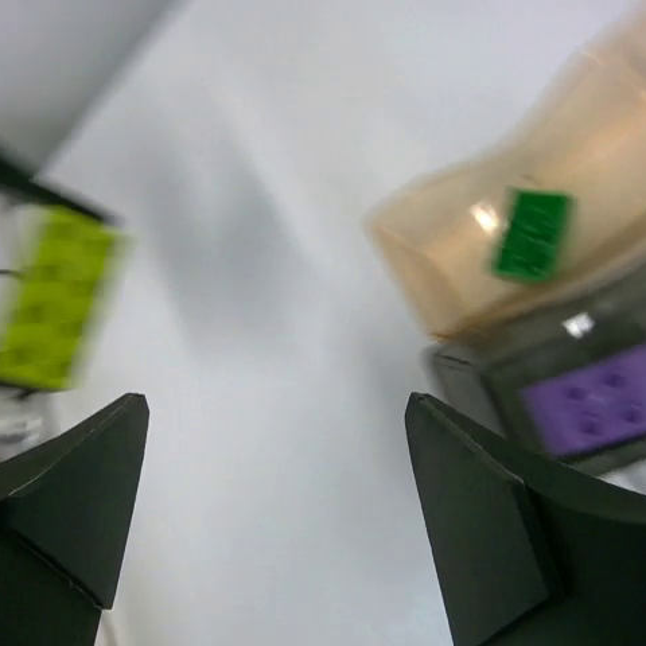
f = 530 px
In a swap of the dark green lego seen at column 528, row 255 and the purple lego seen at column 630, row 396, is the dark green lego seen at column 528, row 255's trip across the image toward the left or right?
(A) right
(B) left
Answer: (A)
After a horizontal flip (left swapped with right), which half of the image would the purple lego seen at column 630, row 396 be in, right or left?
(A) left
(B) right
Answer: (A)
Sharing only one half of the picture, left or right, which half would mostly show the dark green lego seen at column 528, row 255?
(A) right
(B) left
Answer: (A)
